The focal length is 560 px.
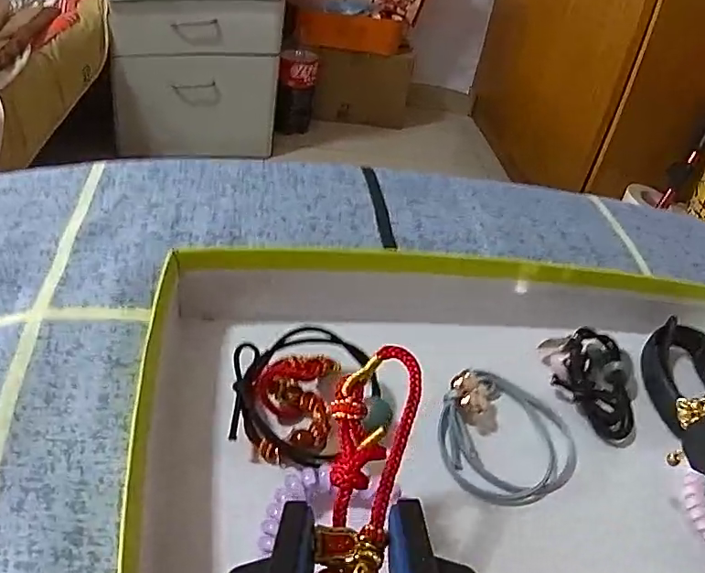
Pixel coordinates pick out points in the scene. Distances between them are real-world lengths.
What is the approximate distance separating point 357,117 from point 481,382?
144.9 cm

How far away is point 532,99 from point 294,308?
1258 millimetres

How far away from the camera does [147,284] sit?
0.23 metres

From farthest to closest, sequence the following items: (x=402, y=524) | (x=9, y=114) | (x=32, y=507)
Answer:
(x=9, y=114), (x=32, y=507), (x=402, y=524)

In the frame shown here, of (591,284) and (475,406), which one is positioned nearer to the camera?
(475,406)

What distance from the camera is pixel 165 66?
3.769 ft

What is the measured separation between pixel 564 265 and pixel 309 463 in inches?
5.45

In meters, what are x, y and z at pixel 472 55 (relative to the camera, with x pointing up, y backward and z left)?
(0.747, -1.668, -0.376)

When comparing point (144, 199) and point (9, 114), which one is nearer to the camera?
point (144, 199)

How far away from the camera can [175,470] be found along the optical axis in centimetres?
16.3

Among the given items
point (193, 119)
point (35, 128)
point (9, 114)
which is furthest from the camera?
point (193, 119)

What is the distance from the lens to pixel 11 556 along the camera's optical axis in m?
0.13

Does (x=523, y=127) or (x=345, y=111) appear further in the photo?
(x=345, y=111)

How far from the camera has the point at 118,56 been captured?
1.11 metres

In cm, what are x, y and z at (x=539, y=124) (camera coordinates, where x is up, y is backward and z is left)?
(39.8, -125.7, -43.9)

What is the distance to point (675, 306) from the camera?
248 mm

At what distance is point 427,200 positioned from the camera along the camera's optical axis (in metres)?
0.31

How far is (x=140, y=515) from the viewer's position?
130mm

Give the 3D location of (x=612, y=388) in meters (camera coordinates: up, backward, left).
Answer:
(-0.039, -0.209, -0.106)

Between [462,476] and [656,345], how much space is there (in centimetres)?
11.9

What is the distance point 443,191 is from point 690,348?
16.1cm

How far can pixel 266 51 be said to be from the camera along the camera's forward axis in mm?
1175

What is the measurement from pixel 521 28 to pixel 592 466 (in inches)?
55.58
